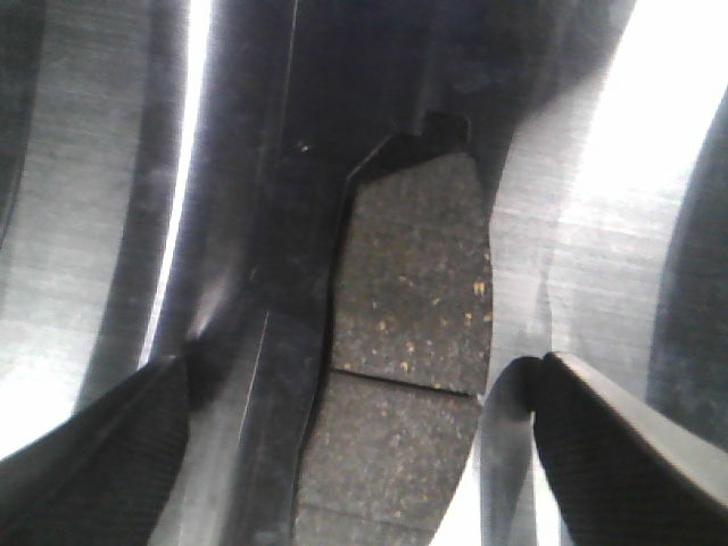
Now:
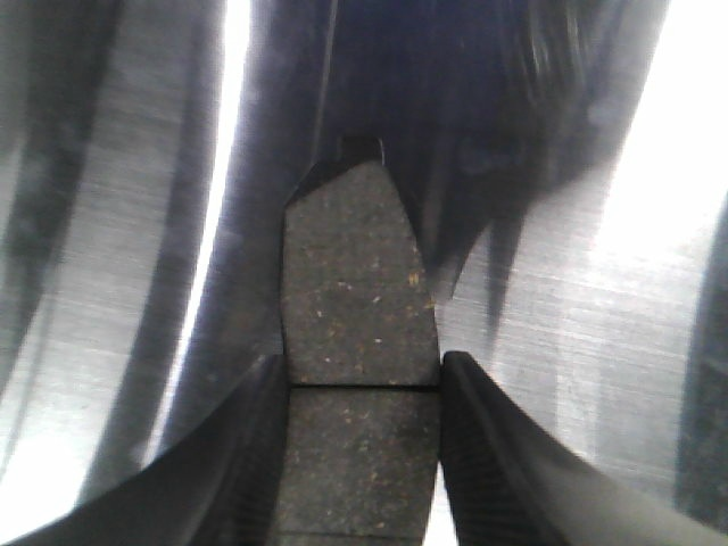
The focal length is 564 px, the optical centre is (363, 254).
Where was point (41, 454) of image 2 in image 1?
out of view
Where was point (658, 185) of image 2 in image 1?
[659, 99]
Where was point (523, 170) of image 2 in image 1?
[509, 81]
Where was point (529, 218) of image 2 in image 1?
[514, 138]
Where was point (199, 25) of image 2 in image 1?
out of view
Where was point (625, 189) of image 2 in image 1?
[622, 103]
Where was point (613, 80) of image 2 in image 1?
out of view
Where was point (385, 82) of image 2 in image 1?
out of view
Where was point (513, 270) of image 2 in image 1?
[495, 197]
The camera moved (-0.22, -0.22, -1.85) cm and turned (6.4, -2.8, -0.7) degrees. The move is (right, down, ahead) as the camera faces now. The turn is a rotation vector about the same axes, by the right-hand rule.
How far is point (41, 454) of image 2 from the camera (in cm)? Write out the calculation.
Match in image 1: out of view, so can't triangulate
Depth ≈ 16.0 cm
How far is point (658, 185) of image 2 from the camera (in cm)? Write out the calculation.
Match in image 1: (659, 99)
Lens distortion: small
Without the rotation = (659, 99) rotated by (-6.4, 2.8, 0.7) degrees = (689, 166)
Disparity in x = 689 − 658 = 31 px
Pixels from centre = 689 − 363 = 326 px
Depth = (focal length × move right − pixels from centre × move ahead) / disparity = (564 × (-0.22) − 326 × (-1.85)) / 31 = (-124.08 − (-603.1)) / 31 = 479.02 / 31 = 15.5 cm
